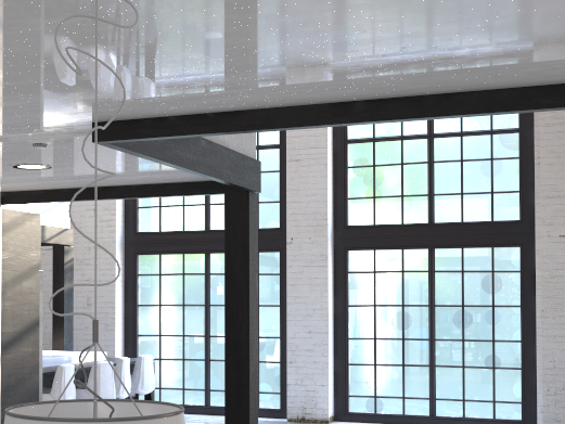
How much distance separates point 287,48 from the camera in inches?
114

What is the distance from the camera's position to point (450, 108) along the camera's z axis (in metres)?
3.56

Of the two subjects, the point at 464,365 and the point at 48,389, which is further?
the point at 464,365

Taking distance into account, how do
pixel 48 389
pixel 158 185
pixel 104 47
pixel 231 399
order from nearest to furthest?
pixel 104 47, pixel 231 399, pixel 158 185, pixel 48 389

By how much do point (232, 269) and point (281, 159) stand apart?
23.5 feet

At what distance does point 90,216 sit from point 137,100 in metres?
10.0

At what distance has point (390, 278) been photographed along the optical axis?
40.5ft

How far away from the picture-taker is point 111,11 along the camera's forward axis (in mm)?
2500

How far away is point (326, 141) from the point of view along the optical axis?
40.7 ft

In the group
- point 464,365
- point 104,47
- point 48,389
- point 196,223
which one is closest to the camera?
point 104,47

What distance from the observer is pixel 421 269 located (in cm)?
1223

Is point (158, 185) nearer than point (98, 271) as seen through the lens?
Yes

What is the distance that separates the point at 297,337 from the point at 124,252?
2.87 metres

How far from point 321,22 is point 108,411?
1269 mm

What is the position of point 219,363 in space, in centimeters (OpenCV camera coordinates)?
(-85, 206, 1293)

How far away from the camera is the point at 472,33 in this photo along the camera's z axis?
279 centimetres

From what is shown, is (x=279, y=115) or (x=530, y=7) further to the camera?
(x=279, y=115)

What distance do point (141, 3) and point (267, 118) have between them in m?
1.37

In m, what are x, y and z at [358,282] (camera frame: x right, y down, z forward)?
(0.97, 0.91, 12.46)

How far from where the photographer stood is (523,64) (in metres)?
3.17

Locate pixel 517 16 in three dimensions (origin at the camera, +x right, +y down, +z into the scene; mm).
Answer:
(616, -512, 2650)

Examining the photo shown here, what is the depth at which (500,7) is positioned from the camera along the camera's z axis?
2.56 m

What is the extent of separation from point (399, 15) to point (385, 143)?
9.97m
